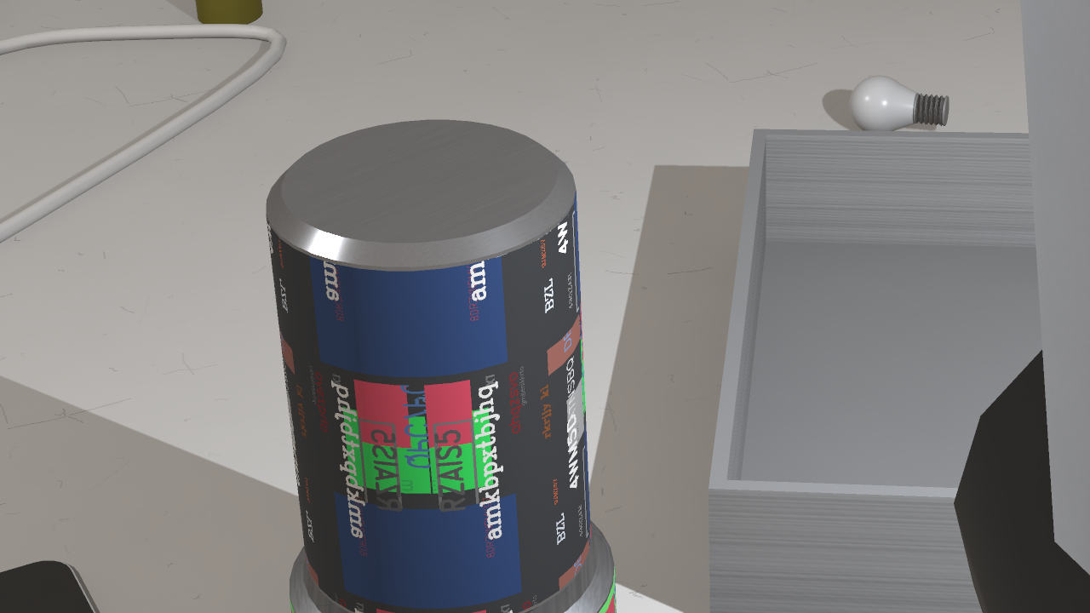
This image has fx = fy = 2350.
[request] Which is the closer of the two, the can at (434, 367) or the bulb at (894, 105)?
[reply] the can
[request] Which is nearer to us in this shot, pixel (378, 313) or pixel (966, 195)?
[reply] pixel (378, 313)
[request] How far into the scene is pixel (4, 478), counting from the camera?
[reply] 721 mm
